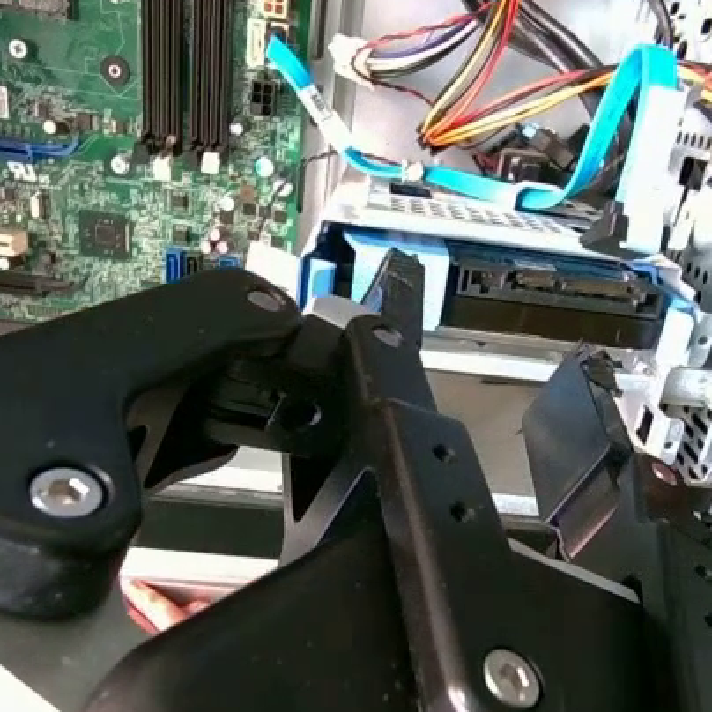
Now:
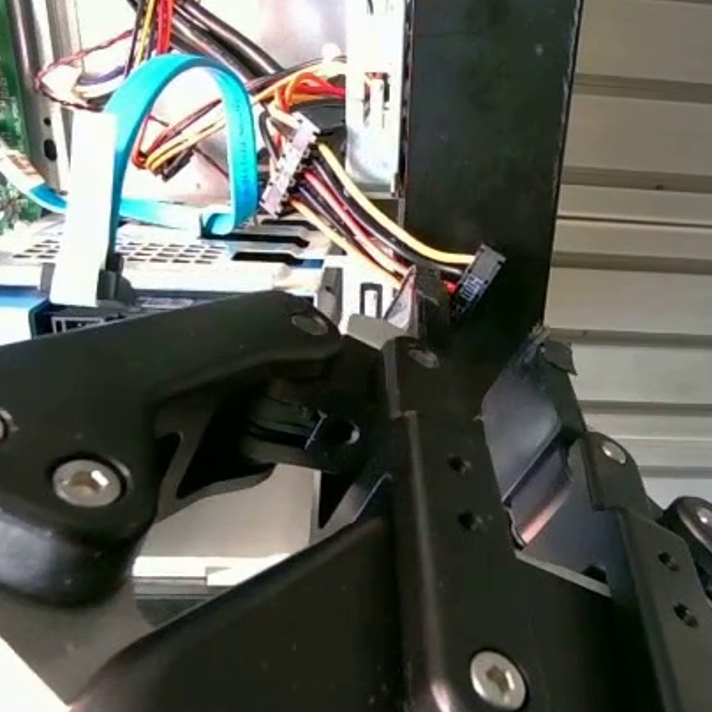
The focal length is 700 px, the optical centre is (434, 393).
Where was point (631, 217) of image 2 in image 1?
out of view
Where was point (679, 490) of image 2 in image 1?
out of view
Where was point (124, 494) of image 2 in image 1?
on the gripper
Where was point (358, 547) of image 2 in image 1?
on the gripper
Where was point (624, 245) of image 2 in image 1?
out of view
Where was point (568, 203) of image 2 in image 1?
out of view
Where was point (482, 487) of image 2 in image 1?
on the gripper
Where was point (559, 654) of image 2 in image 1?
on the gripper
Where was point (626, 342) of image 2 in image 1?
out of view
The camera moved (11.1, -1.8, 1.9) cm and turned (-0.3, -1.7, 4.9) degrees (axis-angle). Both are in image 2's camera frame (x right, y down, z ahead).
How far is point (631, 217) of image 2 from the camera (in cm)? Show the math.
Match in image 1: out of view, so can't triangulate
Depth by eye ≈ 33.7 cm
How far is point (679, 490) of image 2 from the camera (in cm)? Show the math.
Match in image 1: out of view, so can't triangulate
Depth by eye ≈ 40.4 cm
